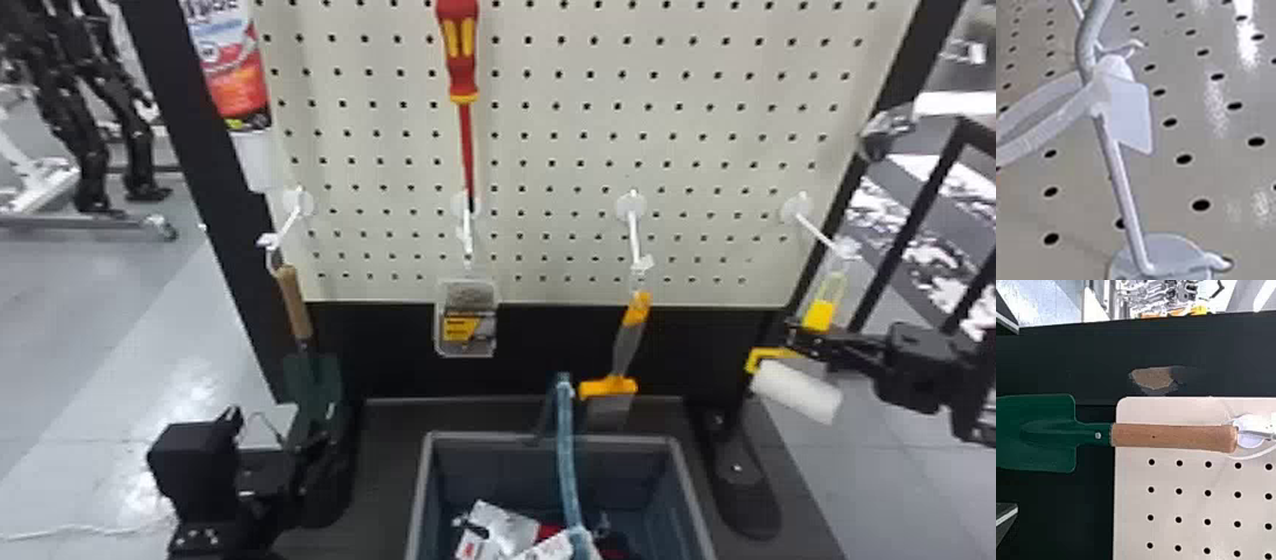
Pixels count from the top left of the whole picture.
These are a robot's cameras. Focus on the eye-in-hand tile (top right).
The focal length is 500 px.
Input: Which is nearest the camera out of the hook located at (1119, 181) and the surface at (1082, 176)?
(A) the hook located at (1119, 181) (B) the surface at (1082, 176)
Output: (A)
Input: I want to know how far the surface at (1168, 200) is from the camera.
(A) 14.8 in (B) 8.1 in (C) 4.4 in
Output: (B)
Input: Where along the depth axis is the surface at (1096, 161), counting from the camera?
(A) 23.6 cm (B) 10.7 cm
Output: (A)
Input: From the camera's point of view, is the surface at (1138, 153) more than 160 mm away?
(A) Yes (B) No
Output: (A)
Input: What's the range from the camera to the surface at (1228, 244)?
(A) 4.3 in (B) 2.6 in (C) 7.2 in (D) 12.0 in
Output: (C)
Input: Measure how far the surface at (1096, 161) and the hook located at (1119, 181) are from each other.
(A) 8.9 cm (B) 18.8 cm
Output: (A)
